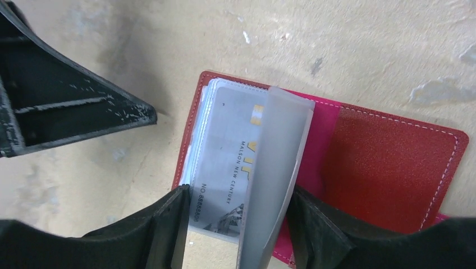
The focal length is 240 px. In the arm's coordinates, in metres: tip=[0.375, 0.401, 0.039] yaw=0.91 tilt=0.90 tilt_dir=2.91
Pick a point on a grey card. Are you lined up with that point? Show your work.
Grey card: pixel (224, 162)
Going straight down, the gripper lands at: (239, 180)
Error right in the image ≈ 0.000 m
Error up in the image ≈ 0.013 m
Image right, in the arm's axes = (cos(yaw), sin(yaw)) = (cos(0.91), sin(0.91)) = (0.614, 0.790)
Image up, in the arm's axes = (-sin(yaw), cos(yaw)) = (-0.790, 0.614)
Move = error right · image right + error up · image up = 0.000 · (0.614, 0.790) + 0.013 · (-0.790, 0.614) = (-0.010, 0.008) m
New position = tip + move = (0.375, 0.401) + (-0.010, 0.008) = (0.365, 0.409) m
Distance to move = √((-0.010)² + 0.008²) = 0.013 m
Lined up (within 0.02 m)? 0.013 < 0.02, so yes
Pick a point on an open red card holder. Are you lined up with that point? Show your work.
Open red card holder: pixel (393, 168)
Going straight down, the gripper lands at: (239, 180)
Error right in the image ≈ 0.082 m
Error up in the image ≈ 0.010 m
Image right, in the arm's axes = (cos(yaw), sin(yaw)) = (cos(0.91), sin(0.91)) = (0.614, 0.790)
Image up, in the arm's axes = (-sin(yaw), cos(yaw)) = (-0.790, 0.614)
Move = error right · image right + error up · image up = 0.082 · (0.614, 0.790) + 0.010 · (-0.790, 0.614) = (0.042, 0.071) m
New position = tip + move = (0.375, 0.401) + (0.042, 0.071) = (0.417, 0.472) m
Distance to move = √(0.042² + 0.071²) = 0.082 m
Lined up (within 0.02 m)? 0.082 ≥ 0.02, so no
